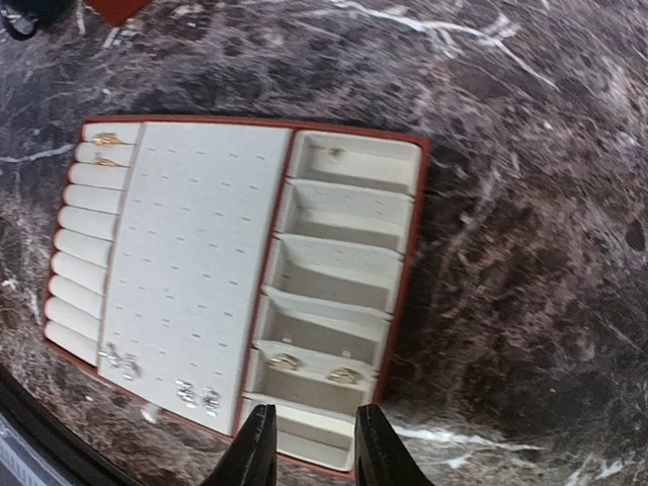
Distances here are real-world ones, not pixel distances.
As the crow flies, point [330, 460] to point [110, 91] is 27.5 centimetres.
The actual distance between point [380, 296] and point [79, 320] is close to 17.4 centimetres.
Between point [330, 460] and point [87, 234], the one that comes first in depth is point [330, 460].
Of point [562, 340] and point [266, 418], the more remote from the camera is point [562, 340].
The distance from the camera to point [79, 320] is 17.3 centimetres.
